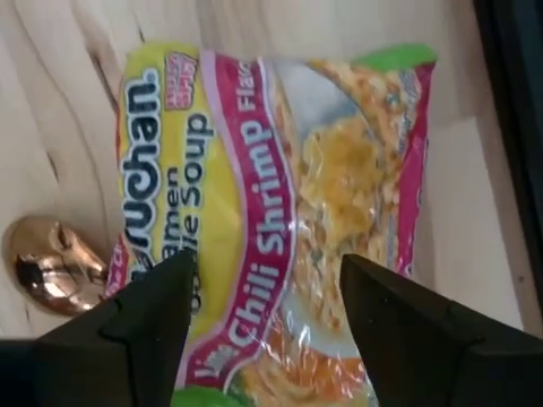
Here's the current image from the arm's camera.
A curtain drawn across the picture starting from the left side would cover which first, the ramen soup packet at (273, 146) or the copper spoon at (59, 271)?
the copper spoon
Swinging the camera to the left, is the copper spoon at (59, 271) lost from view later or earlier than the middle of the current shot?
later
